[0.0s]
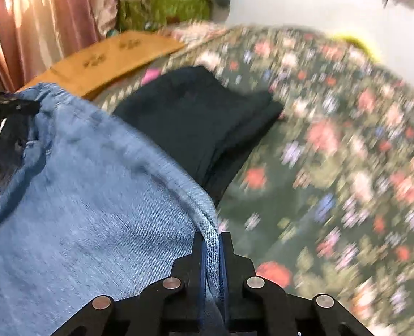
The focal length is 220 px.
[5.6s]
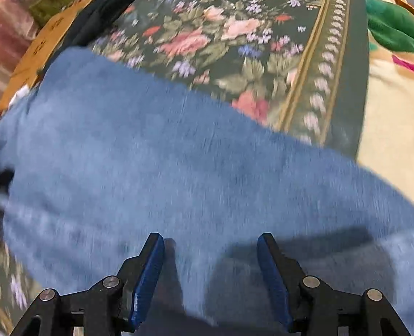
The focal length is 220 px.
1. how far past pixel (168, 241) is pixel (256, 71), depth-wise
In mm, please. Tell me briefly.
Just about 70 millimetres.
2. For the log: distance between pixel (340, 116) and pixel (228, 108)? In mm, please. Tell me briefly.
Roughly 84 millimetres in a straight line.
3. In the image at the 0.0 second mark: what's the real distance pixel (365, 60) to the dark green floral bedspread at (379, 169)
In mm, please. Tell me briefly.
They're about 369 millimetres apart.
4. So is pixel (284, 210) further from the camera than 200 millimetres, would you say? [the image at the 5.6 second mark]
Nope.
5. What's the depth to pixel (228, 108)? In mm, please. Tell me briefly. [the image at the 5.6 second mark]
Roughly 150 millimetres.
